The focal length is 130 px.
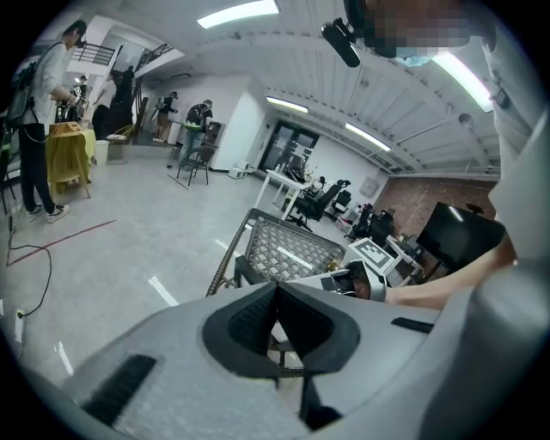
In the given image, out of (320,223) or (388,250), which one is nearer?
(388,250)

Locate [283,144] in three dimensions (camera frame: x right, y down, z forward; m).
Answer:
(0.314, -2.796, 4.474)

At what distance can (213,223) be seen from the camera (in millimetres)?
1498

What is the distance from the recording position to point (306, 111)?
102.98 inches

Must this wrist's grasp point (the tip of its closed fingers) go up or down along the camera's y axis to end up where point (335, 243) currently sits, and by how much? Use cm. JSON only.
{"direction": "down", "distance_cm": 9.3}

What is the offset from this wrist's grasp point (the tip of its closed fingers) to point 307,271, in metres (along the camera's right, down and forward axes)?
(0.105, 0.129, 0.320)

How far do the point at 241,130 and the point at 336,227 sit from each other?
4145 mm

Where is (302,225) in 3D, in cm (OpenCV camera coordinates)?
(50.4, 11.7, 236.7)

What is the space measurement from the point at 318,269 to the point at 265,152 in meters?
5.142

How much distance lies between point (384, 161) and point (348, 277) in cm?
524.6

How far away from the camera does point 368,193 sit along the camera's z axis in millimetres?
3975

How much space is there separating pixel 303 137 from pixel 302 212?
11.635 feet

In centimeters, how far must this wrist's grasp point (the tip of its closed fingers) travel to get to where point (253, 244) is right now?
32.8

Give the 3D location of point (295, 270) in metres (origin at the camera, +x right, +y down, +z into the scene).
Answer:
(0.067, 0.168, 0.408)

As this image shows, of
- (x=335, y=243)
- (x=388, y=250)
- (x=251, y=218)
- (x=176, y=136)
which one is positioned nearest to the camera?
(x=251, y=218)

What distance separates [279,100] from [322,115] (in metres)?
1.334

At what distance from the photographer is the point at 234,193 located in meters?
2.578

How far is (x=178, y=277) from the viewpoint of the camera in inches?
30.46

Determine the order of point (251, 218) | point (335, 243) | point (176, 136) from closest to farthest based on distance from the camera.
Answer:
1. point (251, 218)
2. point (335, 243)
3. point (176, 136)

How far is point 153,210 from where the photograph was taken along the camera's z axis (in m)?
1.134

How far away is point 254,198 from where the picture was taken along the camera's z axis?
292.8 cm

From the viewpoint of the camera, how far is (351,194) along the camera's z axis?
418.6 centimetres

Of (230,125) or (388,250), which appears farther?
(230,125)

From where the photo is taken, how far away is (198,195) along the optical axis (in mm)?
1869

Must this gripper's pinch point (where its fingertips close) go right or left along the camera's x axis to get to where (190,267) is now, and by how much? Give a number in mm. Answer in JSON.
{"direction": "left", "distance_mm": 677}

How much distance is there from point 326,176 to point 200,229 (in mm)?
4300
